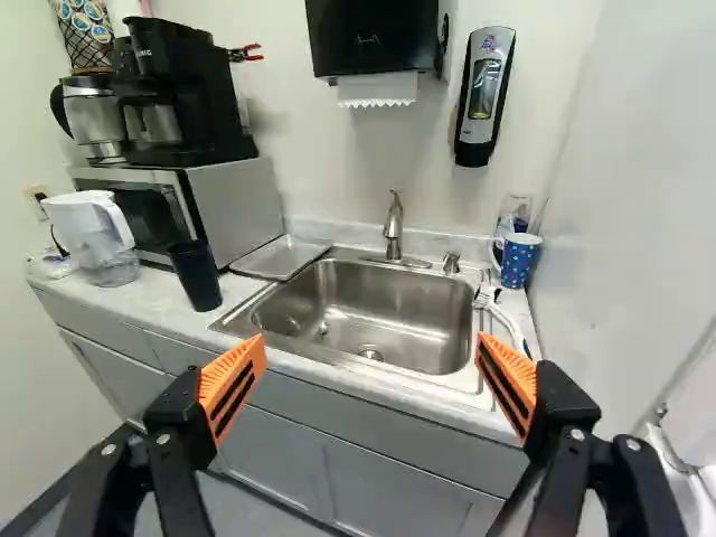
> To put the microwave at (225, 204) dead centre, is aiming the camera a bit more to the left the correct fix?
yes
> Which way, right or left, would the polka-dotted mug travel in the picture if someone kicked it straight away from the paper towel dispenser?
right
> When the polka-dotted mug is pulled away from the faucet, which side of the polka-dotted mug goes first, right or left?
right
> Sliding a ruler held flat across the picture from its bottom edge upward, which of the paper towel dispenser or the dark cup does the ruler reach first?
the dark cup
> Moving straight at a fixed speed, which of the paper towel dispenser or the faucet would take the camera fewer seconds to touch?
the paper towel dispenser
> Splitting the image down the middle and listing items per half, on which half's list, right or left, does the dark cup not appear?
right
